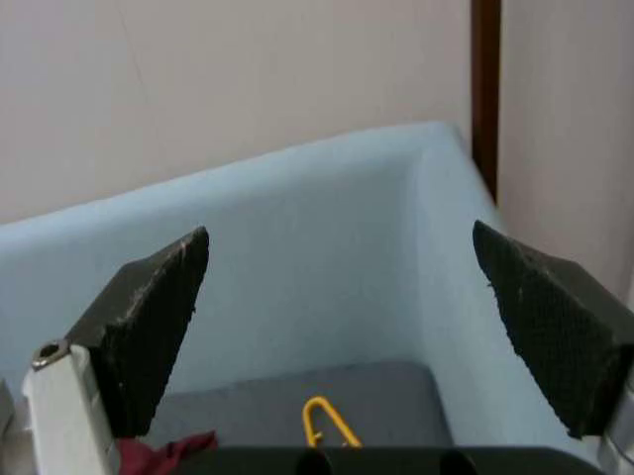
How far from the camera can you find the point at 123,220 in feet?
2.361

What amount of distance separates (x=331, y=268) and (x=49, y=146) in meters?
0.749

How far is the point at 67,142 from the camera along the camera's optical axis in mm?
798

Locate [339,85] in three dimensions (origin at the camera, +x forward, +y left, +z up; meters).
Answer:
(0.705, -0.056, 0.252)

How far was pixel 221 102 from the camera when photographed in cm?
73.9

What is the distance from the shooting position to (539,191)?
0.721m

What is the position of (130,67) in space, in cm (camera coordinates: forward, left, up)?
(72.8, 41.8, 29.3)

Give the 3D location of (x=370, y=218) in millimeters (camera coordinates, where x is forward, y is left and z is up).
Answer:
(639, -113, 31)

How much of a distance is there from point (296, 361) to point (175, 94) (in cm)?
54.3

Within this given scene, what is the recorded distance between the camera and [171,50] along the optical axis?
2.322 feet

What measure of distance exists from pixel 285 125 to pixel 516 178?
0.528 metres

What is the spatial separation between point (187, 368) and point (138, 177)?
1.258 ft

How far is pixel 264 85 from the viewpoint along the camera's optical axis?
2.358ft

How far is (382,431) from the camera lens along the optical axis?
583 mm

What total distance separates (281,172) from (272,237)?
0.104 metres

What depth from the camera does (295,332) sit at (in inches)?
28.90

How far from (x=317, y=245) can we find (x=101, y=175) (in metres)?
0.589

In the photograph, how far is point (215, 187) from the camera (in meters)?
0.692
